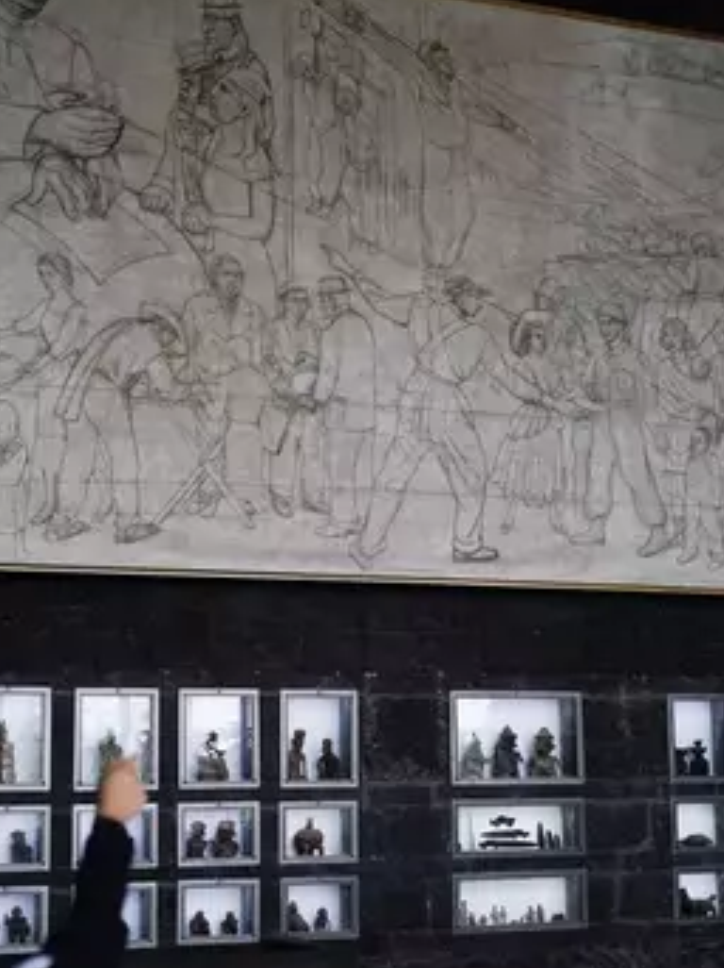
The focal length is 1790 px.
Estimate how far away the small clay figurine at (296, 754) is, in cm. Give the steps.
Endpoints: (295, 729), (296, 781)
True span ≈ 27.6 cm
Span in the image = √((296 − 295)² + (781 − 729)²) = 52 px
Distance from the camera = focal length × true span ÷ span in the image = 1790 × 27.6 ÷ 52 = 950.1 cm
